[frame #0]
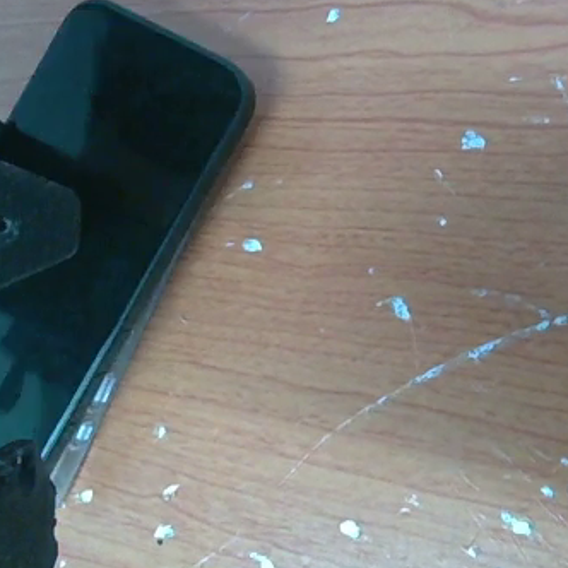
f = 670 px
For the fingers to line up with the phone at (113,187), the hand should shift 2.7 inches to the left.
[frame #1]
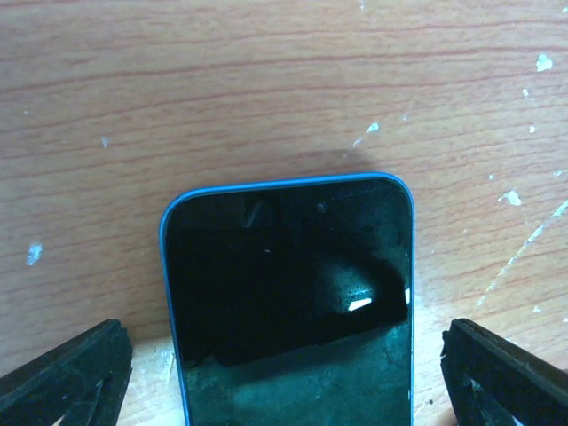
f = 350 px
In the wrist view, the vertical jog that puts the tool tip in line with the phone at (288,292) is 0.5 inches up.
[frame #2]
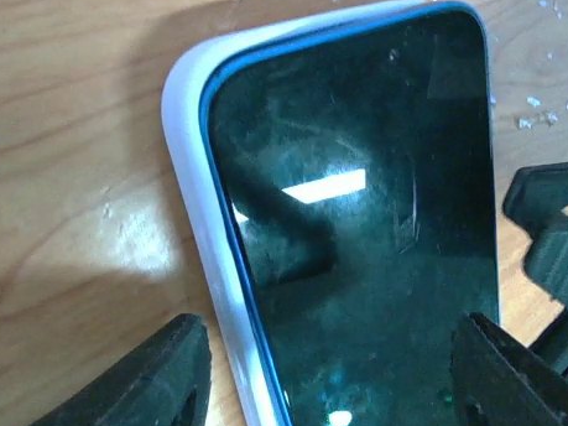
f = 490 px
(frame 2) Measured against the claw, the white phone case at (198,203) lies left.
